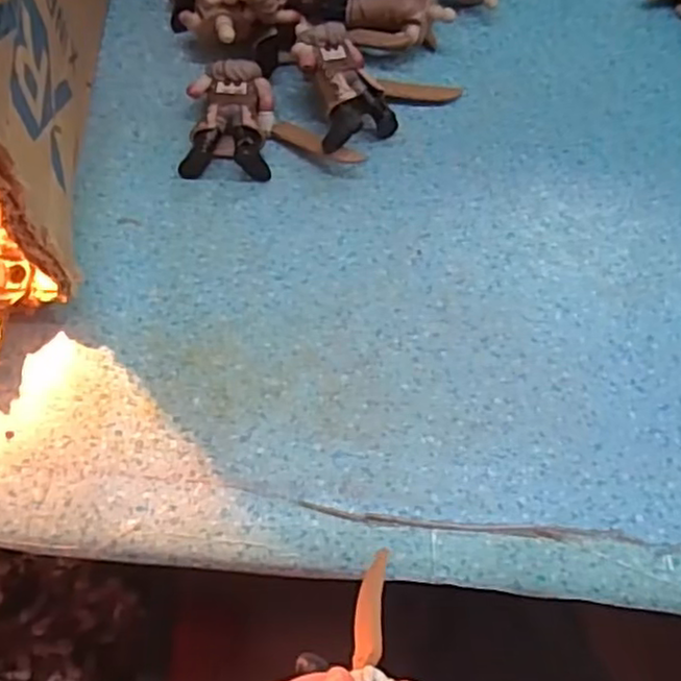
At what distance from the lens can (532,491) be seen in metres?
0.250

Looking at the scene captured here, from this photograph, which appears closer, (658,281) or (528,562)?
(528,562)

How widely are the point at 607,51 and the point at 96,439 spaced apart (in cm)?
29.3

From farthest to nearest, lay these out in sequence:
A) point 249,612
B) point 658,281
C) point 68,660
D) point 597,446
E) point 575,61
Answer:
point 249,612
point 68,660
point 575,61
point 658,281
point 597,446

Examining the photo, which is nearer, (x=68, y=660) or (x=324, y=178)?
(x=324, y=178)

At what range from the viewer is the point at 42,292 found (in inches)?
9.94

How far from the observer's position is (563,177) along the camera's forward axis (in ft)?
0.985

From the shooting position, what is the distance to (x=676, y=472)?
25.5cm

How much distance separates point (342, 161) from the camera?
289 millimetres

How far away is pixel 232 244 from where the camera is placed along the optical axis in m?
0.282

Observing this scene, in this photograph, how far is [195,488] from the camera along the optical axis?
246 millimetres

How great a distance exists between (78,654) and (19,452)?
0.886 feet

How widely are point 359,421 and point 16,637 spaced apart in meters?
0.332

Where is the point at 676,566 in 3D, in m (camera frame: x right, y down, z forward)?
(0.116, 0.078, 0.244)

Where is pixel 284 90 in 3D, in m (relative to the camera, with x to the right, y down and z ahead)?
(-0.026, -0.117, 0.312)

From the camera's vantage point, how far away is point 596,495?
0.823 ft

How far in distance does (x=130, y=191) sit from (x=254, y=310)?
0.256 ft

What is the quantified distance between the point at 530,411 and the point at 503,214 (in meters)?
0.087

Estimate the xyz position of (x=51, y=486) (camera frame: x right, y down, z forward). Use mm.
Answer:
(-101, 51, 242)

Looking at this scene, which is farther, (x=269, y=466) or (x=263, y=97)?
(x=263, y=97)

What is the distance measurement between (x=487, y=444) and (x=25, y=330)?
18.1cm

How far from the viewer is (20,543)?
0.238m

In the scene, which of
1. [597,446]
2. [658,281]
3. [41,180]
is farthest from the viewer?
[658,281]
